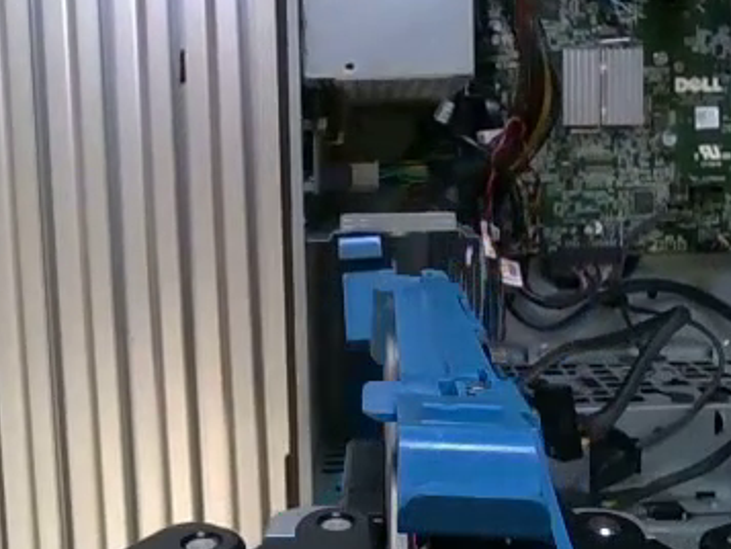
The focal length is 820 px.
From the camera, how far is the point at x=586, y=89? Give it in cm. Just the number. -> 43.9
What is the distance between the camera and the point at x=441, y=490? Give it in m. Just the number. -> 0.107
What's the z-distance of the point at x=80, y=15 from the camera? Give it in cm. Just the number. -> 47.1
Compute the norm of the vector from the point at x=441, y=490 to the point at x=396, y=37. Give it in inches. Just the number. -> 8.8
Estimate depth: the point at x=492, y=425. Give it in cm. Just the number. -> 12.3
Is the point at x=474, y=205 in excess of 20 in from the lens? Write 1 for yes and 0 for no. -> 0
